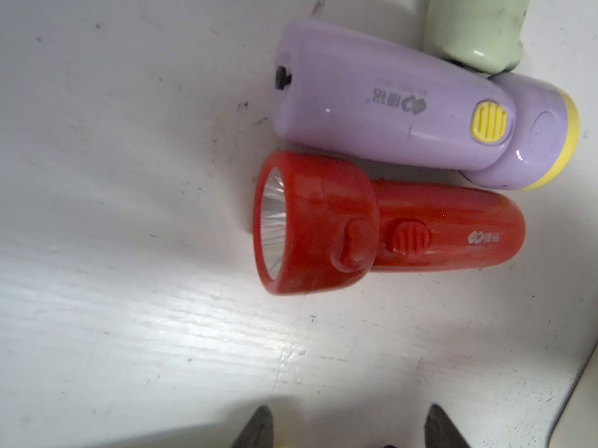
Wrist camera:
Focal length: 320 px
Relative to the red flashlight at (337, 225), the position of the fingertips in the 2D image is lower.
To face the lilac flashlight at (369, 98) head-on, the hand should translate 1 centimeter to the right and 8 centimeters up.
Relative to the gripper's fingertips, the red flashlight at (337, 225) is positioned 0 centimeters to the left, 5 centimeters up and 3 centimeters forward.
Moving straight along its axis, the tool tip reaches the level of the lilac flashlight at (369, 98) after 4 centimeters.
